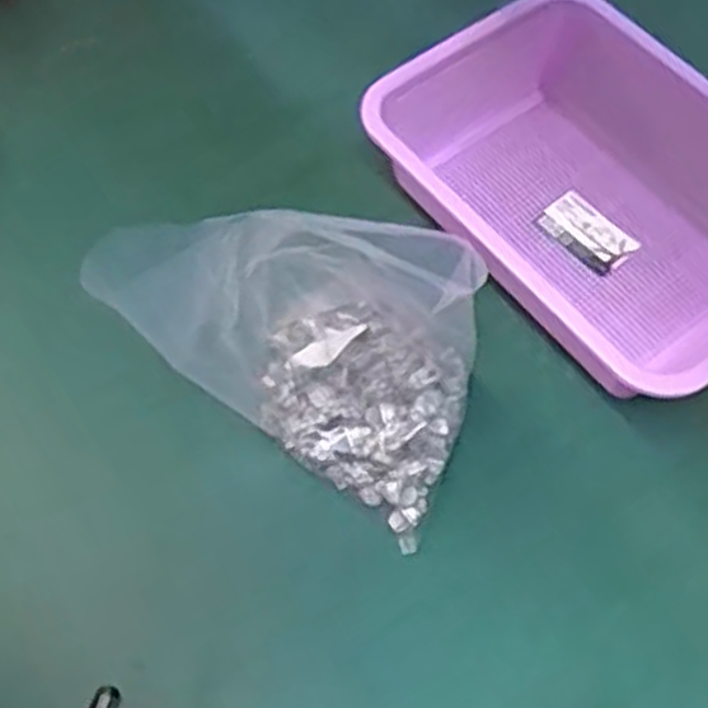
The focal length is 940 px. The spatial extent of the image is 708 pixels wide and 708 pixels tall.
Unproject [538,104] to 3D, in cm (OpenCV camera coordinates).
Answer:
(14.8, -20.2, 76.4)

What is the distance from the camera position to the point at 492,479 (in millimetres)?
611

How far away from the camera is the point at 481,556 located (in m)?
0.589

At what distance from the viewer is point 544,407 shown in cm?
63.6

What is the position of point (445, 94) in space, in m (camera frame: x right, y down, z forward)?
(0.068, -0.194, 0.702)

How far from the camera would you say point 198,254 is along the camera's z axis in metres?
0.447

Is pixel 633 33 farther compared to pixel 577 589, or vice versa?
pixel 633 33

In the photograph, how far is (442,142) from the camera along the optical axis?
0.729 meters

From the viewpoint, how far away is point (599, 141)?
2.444 ft

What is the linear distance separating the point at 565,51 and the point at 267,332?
0.341 meters

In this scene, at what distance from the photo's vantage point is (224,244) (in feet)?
1.474

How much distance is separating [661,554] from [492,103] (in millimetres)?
360

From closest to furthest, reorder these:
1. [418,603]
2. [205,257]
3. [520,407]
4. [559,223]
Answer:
1. [205,257]
2. [418,603]
3. [520,407]
4. [559,223]

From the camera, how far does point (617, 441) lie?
2.080 ft

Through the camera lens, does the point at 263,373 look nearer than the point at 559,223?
Yes

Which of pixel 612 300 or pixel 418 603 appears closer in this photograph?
pixel 418 603

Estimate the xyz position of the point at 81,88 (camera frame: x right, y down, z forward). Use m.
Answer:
(-0.212, -0.207, 0.714)

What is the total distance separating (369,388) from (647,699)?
9.44 inches

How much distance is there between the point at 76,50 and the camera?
2.374 ft

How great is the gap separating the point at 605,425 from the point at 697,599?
0.394ft

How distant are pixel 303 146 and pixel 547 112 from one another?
0.653 feet

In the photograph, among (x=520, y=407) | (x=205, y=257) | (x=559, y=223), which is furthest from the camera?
(x=559, y=223)

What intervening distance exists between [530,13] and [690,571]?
41.2cm
